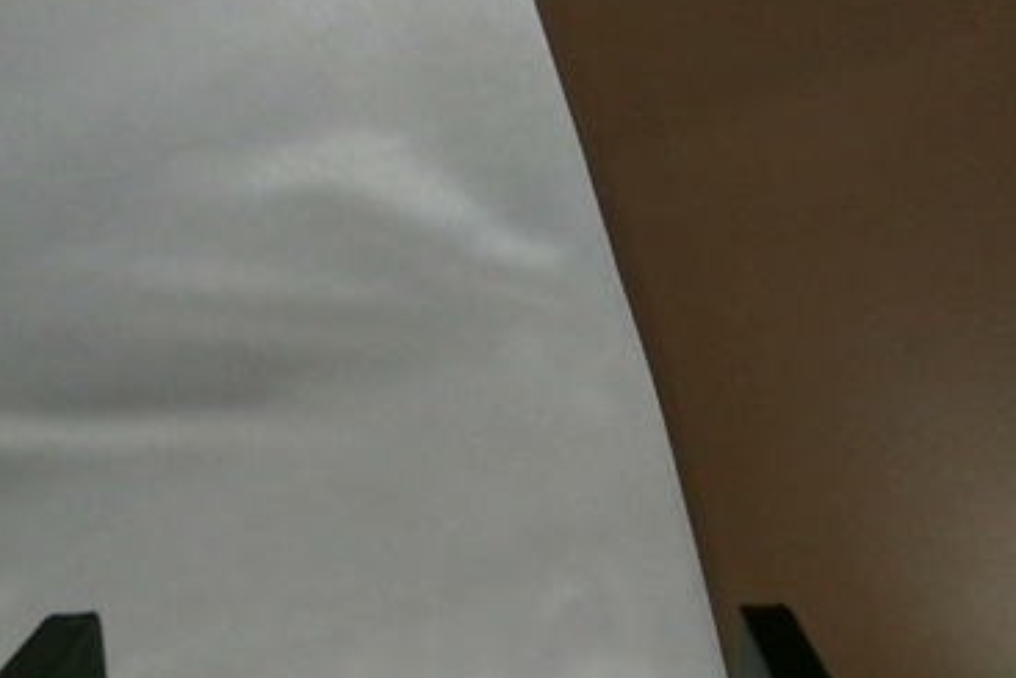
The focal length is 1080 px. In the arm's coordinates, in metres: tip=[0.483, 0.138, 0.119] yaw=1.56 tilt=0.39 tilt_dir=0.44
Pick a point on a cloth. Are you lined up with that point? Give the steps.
Cloth: at (17, 117)
Where the gripper would land: (356, 247)
Gap right in the image ≈ -0.073 m
Gap up in the image ≈ 0.041 m
Image right, in the arm's axes = (cos(yaw), sin(yaw)) = (cos(1.56), sin(1.56)) = (0.011, 1.000)
Image up, in the arm's axes = (-sin(yaw), cos(yaw)) = (-1.000, 0.011)
Move = gap right * image right + gap up * image up = -0.073 * (0.011, 1.000) + 0.041 * (-1.000, 0.011) = (-0.042, -0.073) m
Goal = tip + move = (0.483, 0.138) + (-0.042, -0.073) = (0.441, 0.065) m
Distance to move = sqrt((-0.042)^2 + (-0.073)^2) = 0.084 m
Lined up (within 0.02 m)? 0.084 >= 0.02, so no
